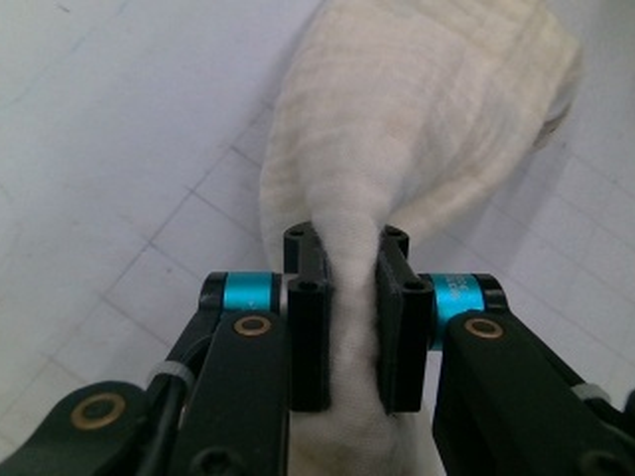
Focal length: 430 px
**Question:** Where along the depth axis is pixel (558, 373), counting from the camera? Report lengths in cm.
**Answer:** 6.6

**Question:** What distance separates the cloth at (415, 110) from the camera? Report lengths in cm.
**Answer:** 9.9

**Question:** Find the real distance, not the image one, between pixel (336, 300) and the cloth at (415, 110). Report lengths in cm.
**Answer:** 4.7

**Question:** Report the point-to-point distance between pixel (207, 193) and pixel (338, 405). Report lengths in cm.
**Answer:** 7.6

